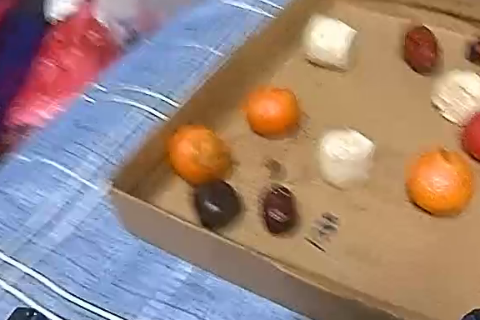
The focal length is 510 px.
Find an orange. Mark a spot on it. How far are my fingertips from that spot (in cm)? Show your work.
Where the fingertips would meet: pixel (254, 299), depth ~ 13.1 cm
Orange: pixel (440, 186), depth ~ 24.7 cm
Ahead = object depth - fingertip depth = 24.7 - 13.1 = 11.6 cm
Right of the fingertips ~ 9.4 cm
Down from the fingertips ~ -2.5 cm
Straight-line distance = sqrt(ahead**2 + right**2 + down**2) = sqrt(11.6**2 + 9.4**2 + (-2.5)**2) = 15.1 cm
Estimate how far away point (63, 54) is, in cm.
71.8
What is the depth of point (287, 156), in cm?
30.4
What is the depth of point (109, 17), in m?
0.83
